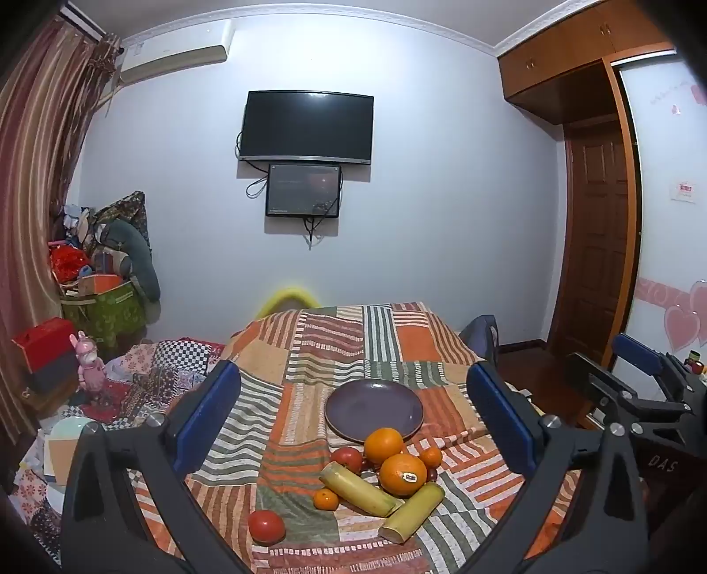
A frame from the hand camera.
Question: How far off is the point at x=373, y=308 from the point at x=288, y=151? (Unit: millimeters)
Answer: Roughly 954 mm in a straight line.

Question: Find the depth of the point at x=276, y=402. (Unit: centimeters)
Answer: The camera is 51 cm from the point at x=276, y=402.

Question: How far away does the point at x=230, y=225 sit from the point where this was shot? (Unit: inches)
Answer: I'd estimate 54 in.

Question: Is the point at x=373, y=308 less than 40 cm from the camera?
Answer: Nope.

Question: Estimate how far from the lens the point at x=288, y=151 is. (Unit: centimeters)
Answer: I'd estimate 128 cm.

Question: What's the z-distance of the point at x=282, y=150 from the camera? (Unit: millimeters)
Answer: Roughly 1274 mm from the viewpoint.

